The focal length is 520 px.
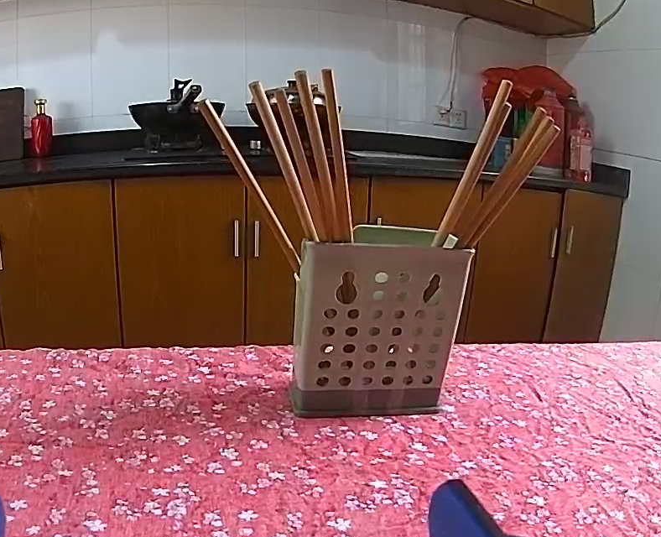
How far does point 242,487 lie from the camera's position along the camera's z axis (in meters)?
0.308

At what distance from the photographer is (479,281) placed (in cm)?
179.2

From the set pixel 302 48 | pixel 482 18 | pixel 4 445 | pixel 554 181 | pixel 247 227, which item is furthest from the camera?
pixel 482 18

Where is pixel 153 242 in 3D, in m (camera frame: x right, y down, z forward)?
(-0.504, -0.081, 1.419)

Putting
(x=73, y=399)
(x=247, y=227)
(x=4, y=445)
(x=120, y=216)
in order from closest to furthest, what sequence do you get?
(x=4, y=445) < (x=73, y=399) < (x=120, y=216) < (x=247, y=227)

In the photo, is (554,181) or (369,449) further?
(554,181)

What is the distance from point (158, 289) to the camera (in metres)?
1.460

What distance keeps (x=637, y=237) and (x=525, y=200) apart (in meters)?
0.591

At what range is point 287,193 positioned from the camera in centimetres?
150.8

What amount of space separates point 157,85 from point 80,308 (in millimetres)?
944

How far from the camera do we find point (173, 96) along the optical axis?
1.552 meters

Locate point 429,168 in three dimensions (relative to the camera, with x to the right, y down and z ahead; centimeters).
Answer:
(32.7, -32.7, 164.3)

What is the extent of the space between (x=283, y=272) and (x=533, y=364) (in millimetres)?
1083

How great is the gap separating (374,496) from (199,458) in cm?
12.5

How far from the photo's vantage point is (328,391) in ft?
1.329

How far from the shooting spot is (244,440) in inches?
14.26

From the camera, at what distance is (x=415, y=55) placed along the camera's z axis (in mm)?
2111

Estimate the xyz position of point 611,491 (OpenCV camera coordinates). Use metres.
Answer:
(0.227, 0.156, 0.330)

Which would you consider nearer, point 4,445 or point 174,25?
point 4,445

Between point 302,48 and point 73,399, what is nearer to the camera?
point 73,399

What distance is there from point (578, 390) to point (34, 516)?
1.693ft

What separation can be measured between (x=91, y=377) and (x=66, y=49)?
5.777ft

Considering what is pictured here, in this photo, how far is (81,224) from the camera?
4.392ft
